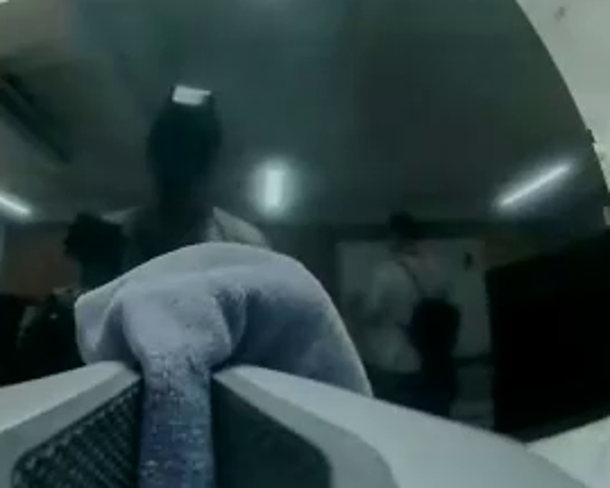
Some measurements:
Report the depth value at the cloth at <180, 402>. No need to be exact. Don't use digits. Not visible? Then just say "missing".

nine centimetres

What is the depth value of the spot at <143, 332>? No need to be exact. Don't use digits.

nine centimetres

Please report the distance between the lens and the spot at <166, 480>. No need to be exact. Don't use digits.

eight centimetres

